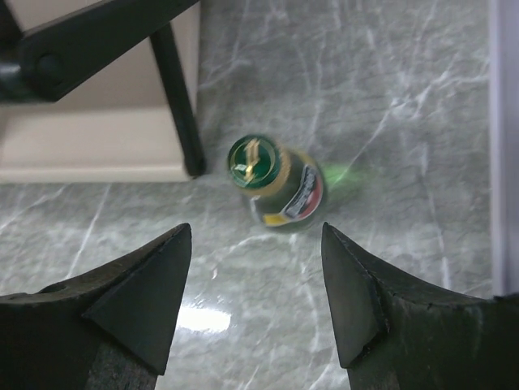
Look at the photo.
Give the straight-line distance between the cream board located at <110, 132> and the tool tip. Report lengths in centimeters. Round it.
The cream board located at <110, 132> is 26 cm away.
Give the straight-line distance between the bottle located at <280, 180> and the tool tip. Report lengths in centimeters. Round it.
The bottle located at <280, 180> is 3 cm away.
